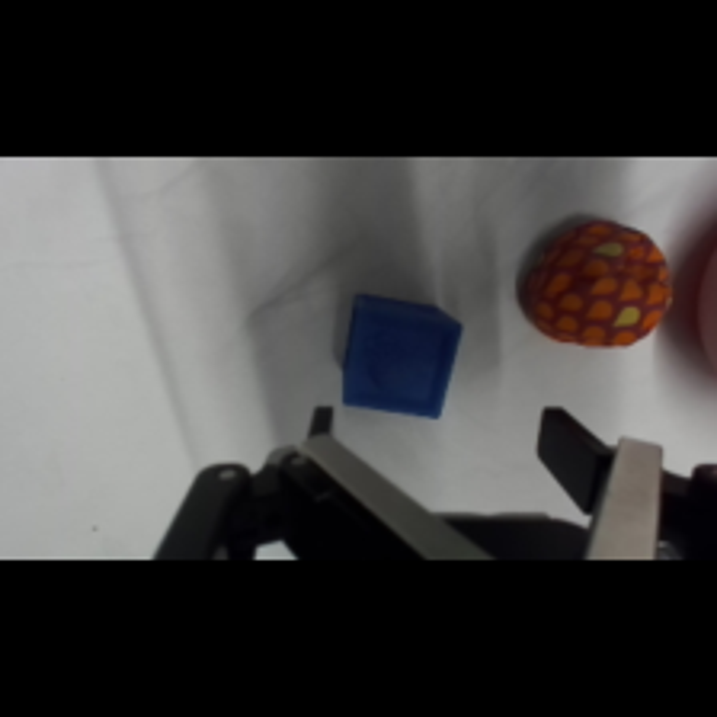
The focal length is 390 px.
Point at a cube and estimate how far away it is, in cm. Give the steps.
Location: (401, 356)
Edge pixels: (348, 348), (452, 365)
Span in pixels = √((452 - 348)² + (365 - 348)²) = 105 px
Physical span ≈ 5.7 cm
Depth = focal length · physical span / span in pixels = 390 · 5.7 / 105 = 21.2 cm
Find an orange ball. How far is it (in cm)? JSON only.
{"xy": [596, 283], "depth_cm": 20.0}
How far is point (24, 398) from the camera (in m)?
0.261
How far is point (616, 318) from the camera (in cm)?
20.3
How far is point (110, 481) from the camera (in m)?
0.281
